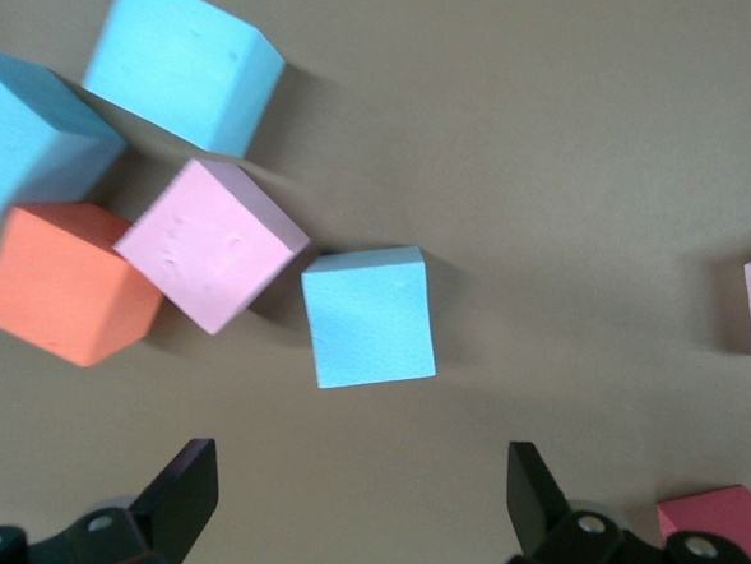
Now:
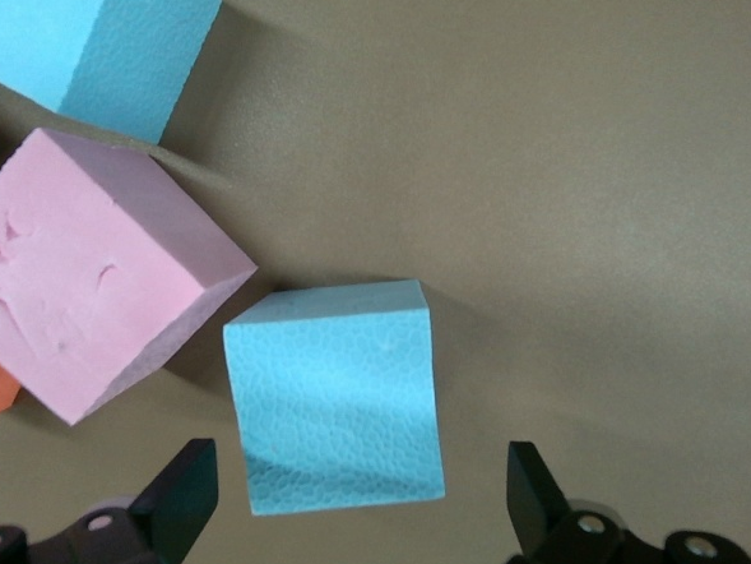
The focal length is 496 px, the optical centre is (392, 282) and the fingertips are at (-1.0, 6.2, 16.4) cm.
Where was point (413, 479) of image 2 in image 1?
[416, 364]
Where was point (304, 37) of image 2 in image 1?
[339, 84]
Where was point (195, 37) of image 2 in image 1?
[269, 88]
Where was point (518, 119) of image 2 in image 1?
[484, 136]
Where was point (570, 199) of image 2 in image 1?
[521, 190]
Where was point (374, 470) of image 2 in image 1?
[393, 359]
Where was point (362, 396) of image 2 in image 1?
[386, 314]
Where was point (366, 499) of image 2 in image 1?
[388, 377]
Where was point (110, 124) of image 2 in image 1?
[222, 150]
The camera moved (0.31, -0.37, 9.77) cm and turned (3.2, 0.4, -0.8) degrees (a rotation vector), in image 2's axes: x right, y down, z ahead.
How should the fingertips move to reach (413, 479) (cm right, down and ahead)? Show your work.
Match in image 1: (416, 364)
Lens distortion: small
Without the rotation = (416, 364) rotated by (-3.2, -0.4, 0.8) degrees = (411, 393)
Parallax in y = 393 − 479 = -86 px
Pixels from centre = 393 − 282 = 111 px
Depth = (focal length × move down − pixels from centre × move ahead) ÷ parallax = (496 × (-0.37) − 111 × 9.77) ÷ (-86) = (-183.52 − 1084.47) ÷ (-86) = -1267.99 ÷ (-86) = 14.7 cm
Right of the camera = (x − centre x) × depth ÷ focal length = (413 − 392) × 14.7 ÷ 496 = 0.6 cm
Down from the camera = (y − centre y) × depth ÷ focal length = (479 − 282) × 14.7 ÷ 496 = 5.8 cm
Offset = (right, down, depth) − fingertips = (0.6, 5.8, 14.7) − (-1.0, 6.2, 16.4) = (1.6, -0.4, -1.7) cm
Between the fingers? yes
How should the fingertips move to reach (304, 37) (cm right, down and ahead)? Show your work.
Match in image 1: (339, 84)
Lens distortion: small
Without the rotation = (339, 84) rotated by (-3.2, -0.4, 0.8) degrees = (339, 115)
Parallax in y = 115 − 37 = 78 px
Pixels from centre = 115 − 282 = -167 px
Depth = (focal length × move down − pixels from centre × move ahead) ÷ parallax = (496 × (-0.37) − (-167) × 9.77) ÷ 78 = (-183.52 − (-1631.59)) ÷ 78 = 1448.07 ÷ 78 = 18.6 cm
Right of the camera ≈ -3.4 cm
Down from the camera ≈ -9.3 cm
Offset = (right, down, depth) − fingertips = (-3.4, -9.3, 18.6) − (-1.0, 6.2, 16.4) = (-2.4, -15.5, 2.2) cm
Between the fingers? no
